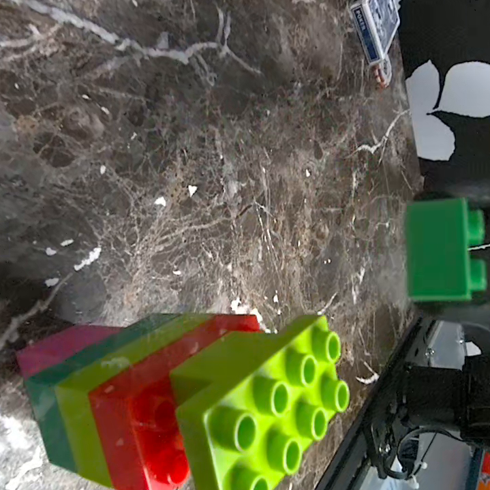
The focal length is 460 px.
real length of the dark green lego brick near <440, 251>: 0.03 m
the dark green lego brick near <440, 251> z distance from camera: 0.15 m
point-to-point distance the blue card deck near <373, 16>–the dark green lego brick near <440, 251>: 0.43 m
